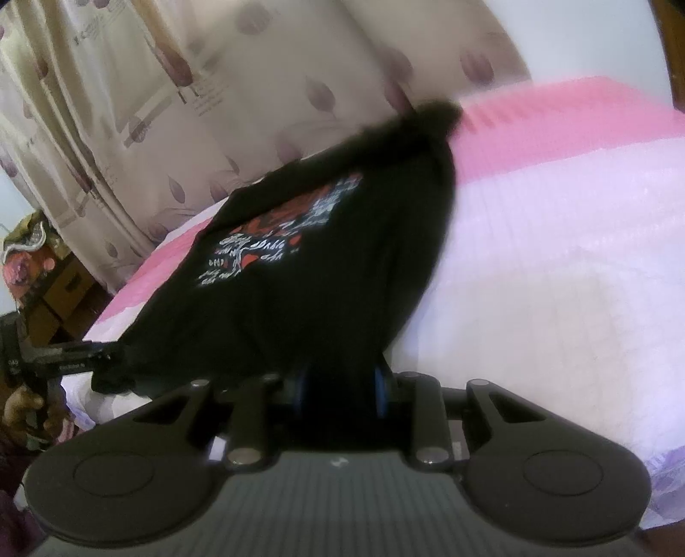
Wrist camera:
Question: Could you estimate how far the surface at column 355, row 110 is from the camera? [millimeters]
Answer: 545 mm.

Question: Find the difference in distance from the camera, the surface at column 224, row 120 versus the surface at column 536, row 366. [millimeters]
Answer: 486 mm.

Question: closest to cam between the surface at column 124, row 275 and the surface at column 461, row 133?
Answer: The surface at column 461, row 133.

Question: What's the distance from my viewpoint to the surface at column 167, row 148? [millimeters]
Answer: 677 mm.

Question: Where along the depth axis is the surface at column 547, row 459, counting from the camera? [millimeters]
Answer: 47 mm.

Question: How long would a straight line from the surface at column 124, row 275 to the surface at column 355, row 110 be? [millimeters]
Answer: 1076 mm.

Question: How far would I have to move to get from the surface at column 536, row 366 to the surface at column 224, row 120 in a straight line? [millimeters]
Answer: 711 mm.

